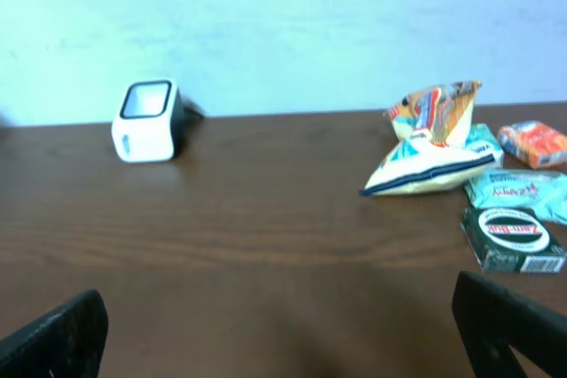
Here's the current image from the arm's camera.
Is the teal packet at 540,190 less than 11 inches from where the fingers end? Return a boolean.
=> false
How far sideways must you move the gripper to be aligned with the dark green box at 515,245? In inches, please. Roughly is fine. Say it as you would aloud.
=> right eight inches
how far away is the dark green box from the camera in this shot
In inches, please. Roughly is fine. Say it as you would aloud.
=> twelve inches
